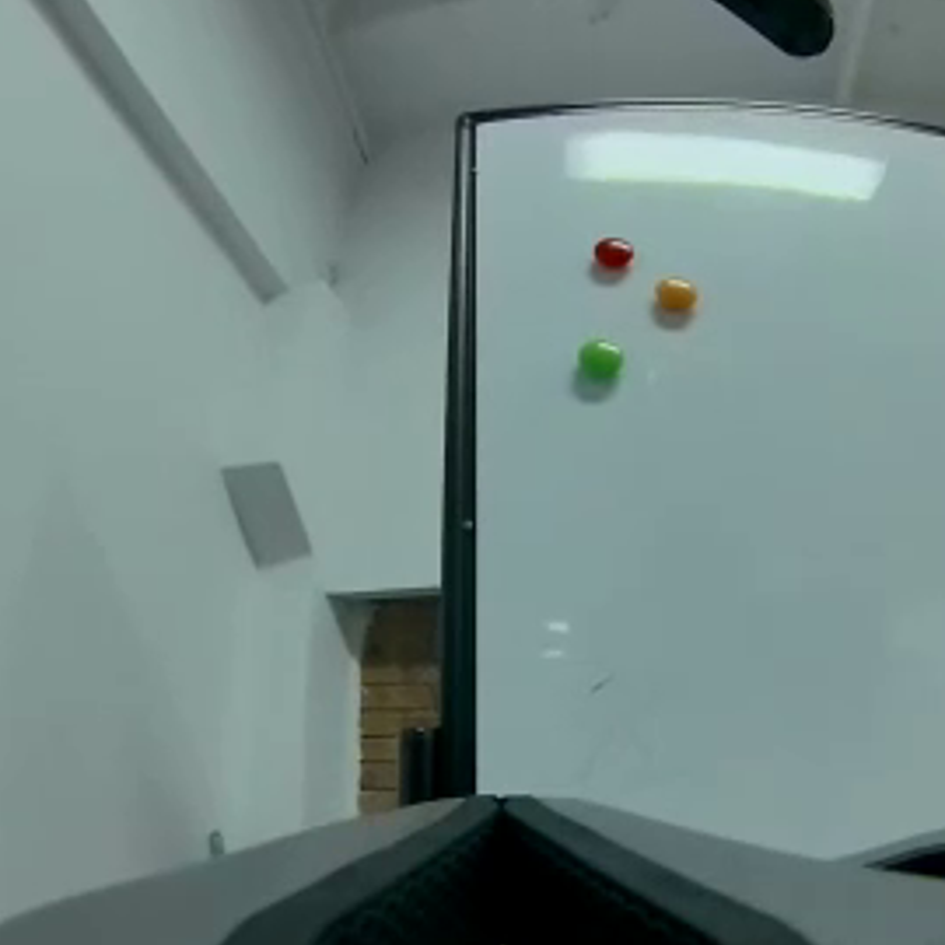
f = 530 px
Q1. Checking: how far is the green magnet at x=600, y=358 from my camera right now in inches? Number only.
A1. 12.6

